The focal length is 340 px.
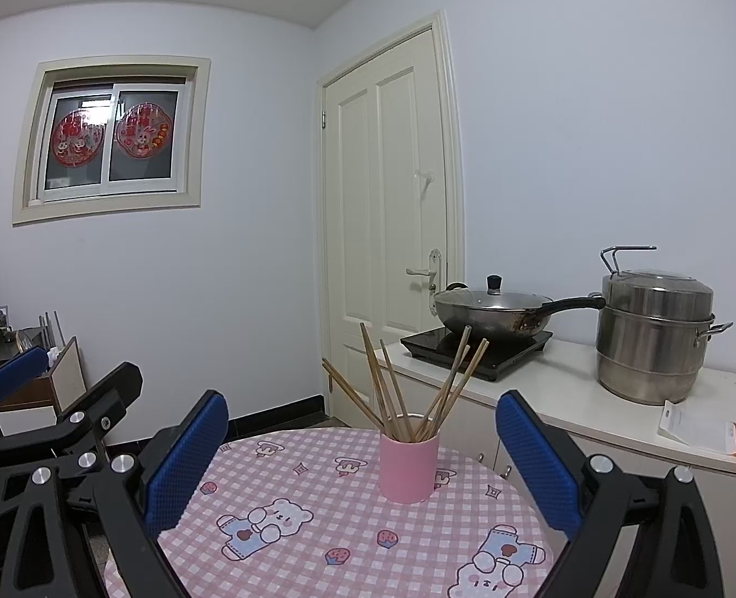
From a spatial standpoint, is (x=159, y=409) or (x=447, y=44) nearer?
(x=447, y=44)

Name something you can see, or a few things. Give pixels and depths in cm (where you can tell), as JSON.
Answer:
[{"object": "pink cup", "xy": [409, 466], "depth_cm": 39.7}, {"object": "lidded wok", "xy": [494, 310], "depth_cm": 70.5}, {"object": "pink checked cloth", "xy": [319, 559], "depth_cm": 30.6}, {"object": "white counter", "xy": [571, 400], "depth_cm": 53.5}, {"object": "cream door", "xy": [390, 226], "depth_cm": 145.1}, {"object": "white packet", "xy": [699, 428]}]

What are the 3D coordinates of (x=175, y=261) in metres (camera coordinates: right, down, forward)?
(-0.933, -0.184, 1.449)

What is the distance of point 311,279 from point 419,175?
3.012 feet

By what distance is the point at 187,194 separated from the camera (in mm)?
1445

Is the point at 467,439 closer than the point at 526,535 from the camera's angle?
No

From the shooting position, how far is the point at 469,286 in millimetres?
1175

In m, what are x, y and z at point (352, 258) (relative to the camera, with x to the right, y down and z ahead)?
(-0.075, -0.200, 1.681)

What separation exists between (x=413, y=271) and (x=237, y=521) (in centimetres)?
109.8

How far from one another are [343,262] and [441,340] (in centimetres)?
102.3

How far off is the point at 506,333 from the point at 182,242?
1465 mm

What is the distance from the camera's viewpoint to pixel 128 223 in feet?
4.19

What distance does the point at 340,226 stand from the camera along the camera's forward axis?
173.3cm

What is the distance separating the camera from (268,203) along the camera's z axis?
1.71 m

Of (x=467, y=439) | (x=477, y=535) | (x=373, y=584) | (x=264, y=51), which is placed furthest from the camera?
(x=264, y=51)

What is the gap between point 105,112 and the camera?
114.8 cm

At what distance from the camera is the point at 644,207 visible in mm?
661

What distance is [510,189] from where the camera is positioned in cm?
99.0
